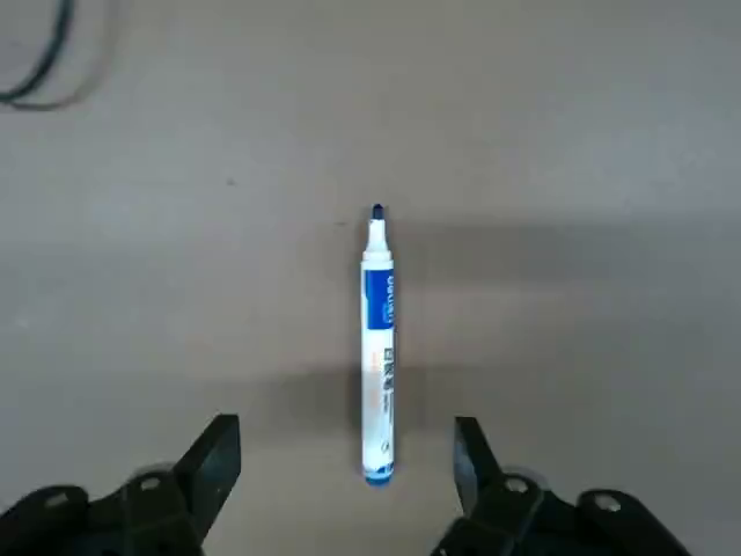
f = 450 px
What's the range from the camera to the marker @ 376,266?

About 21cm

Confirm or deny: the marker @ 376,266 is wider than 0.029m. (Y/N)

N

